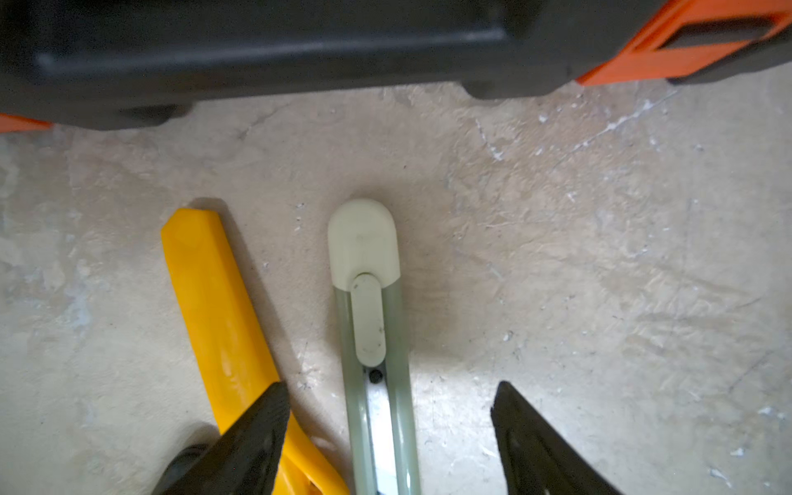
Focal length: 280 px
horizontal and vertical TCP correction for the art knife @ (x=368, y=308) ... 9mm to the left, then 20mm up
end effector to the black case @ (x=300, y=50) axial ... 20mm
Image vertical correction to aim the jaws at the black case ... up
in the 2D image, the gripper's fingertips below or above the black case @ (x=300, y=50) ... below
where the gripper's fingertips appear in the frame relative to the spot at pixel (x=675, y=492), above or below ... above
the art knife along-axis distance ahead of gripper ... 21mm
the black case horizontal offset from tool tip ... 23mm to the left
